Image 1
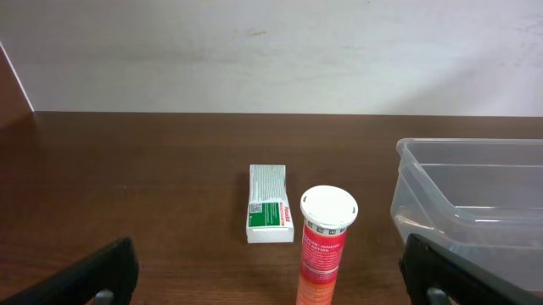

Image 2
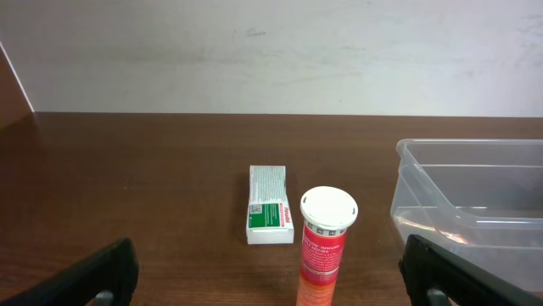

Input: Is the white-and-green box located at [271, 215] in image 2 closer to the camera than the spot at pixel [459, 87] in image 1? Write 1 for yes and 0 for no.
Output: 1
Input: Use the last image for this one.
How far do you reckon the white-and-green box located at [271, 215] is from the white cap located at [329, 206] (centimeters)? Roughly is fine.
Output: roughly 15 cm
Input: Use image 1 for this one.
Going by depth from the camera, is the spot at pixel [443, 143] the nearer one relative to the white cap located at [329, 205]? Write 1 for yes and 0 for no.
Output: 0
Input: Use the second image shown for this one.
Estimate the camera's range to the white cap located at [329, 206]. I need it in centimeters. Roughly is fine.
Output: roughly 16 cm
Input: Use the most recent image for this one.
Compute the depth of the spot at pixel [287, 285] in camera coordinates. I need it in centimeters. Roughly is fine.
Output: roughly 27 cm
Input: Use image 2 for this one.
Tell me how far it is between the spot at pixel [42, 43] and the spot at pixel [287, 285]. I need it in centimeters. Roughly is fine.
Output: roughly 66 cm
